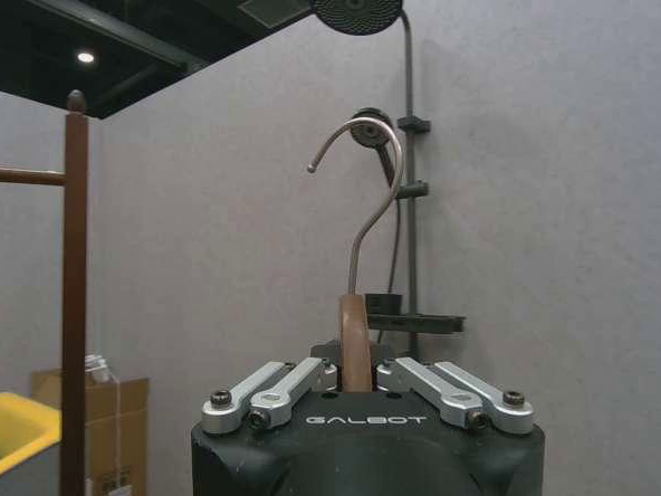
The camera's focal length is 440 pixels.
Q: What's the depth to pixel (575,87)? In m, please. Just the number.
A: 0.80
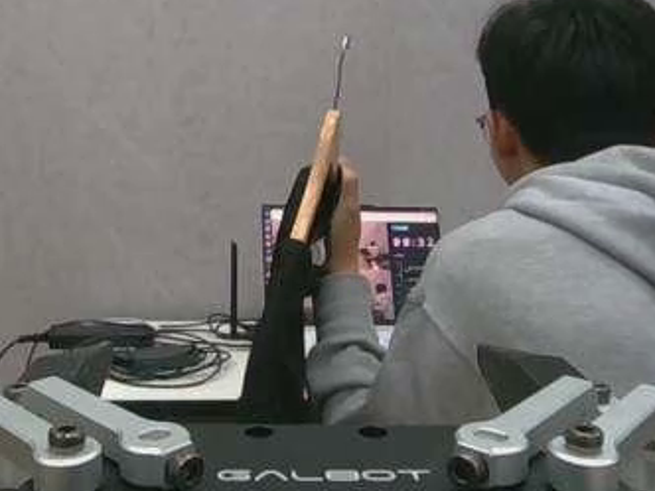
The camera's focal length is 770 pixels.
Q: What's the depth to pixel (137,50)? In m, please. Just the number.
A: 1.51
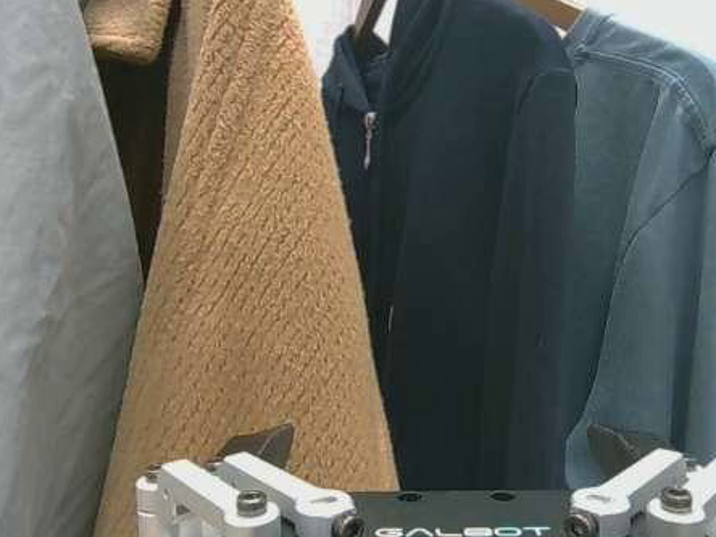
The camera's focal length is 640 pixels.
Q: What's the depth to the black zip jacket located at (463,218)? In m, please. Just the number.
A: 0.38
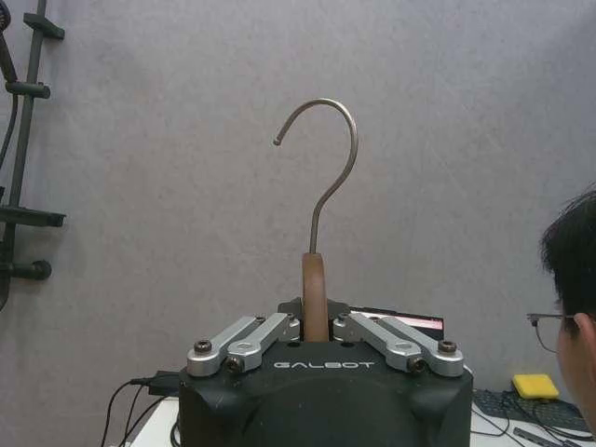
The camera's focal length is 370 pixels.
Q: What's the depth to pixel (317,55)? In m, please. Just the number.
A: 1.11
